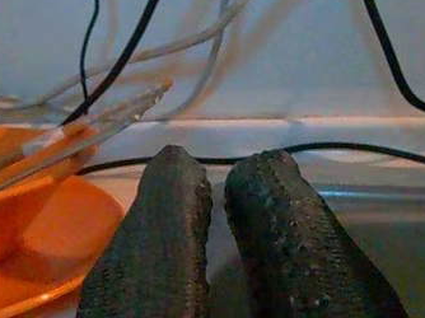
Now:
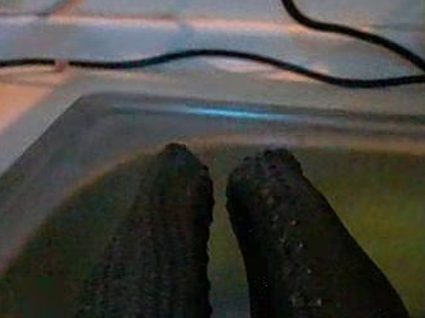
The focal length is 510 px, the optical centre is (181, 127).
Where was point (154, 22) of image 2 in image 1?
[267, 120]
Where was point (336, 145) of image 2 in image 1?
out of view
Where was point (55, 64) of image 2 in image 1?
hidden
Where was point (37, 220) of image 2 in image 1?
hidden
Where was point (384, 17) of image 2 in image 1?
out of view
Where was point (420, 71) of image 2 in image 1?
out of view
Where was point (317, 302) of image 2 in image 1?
on the gripper
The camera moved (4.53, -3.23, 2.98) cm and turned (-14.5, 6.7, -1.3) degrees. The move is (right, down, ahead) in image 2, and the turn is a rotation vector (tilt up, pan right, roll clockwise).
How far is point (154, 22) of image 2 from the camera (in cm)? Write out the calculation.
Same point in image 1: (267, 120)
Lens distortion: small
With the camera's turn undone = (267, 120) rotated by (14.5, -6.7, 1.3) degrees = (210, -10)
Shift in x = 210 - 154 = 56 px
Pixels from centre = 210 - 181 = 29 px
Depth = (focal length * move right - pixels from centre * move ahead) / shift = (510 * 4.53 - 29 * 2.98) / 56 = (2310.3 - 86.42) / 56 = 2223.88 / 56 = 39.7 cm
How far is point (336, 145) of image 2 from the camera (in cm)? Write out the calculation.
Same point in image 1: out of view, so can't triangulate
Depth ~ 29.9 cm
